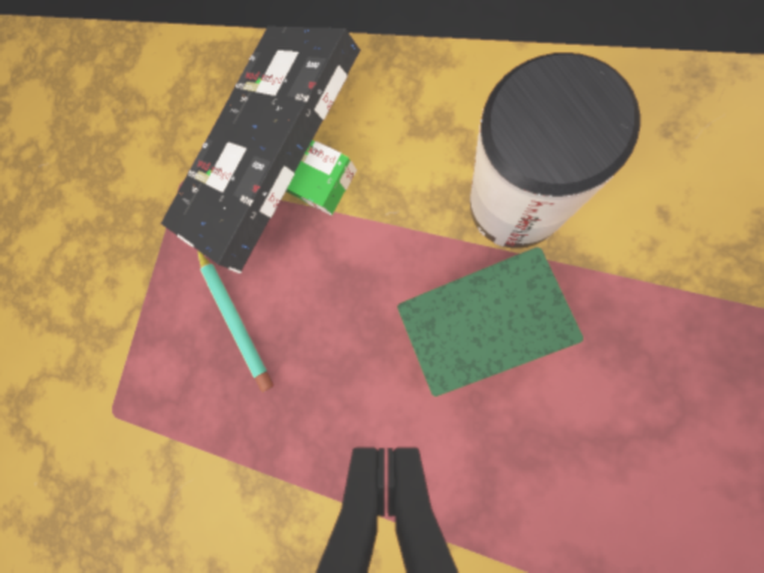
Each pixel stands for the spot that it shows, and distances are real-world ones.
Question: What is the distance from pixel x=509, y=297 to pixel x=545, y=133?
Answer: 107 millimetres

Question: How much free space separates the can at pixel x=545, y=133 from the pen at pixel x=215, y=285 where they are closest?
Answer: 189 millimetres

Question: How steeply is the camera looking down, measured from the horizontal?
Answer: 78°

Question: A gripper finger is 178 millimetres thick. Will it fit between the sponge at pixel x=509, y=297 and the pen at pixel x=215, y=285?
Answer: no

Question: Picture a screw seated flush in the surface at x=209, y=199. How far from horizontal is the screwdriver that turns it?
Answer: 67°

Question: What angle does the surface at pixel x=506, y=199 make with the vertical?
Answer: 0°

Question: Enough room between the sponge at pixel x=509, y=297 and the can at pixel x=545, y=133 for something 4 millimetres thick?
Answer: yes

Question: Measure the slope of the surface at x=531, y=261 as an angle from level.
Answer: 0°

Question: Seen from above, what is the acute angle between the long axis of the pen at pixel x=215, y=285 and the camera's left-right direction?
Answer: 60°

